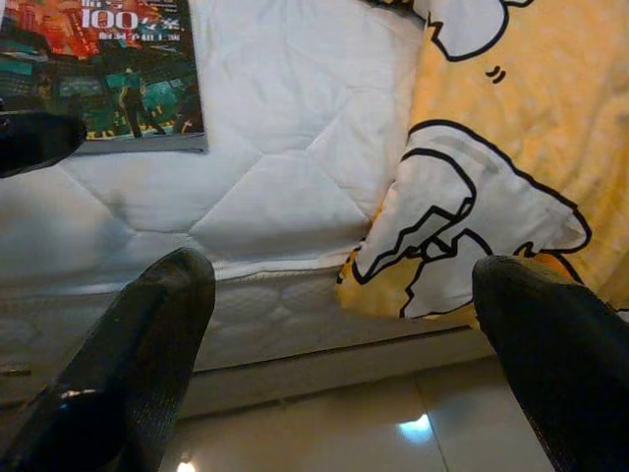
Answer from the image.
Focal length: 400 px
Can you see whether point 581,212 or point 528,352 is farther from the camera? Point 581,212.
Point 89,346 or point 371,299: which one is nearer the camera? Point 89,346.
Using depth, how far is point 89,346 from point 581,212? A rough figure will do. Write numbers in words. Four hundred fifty-two millimetres.
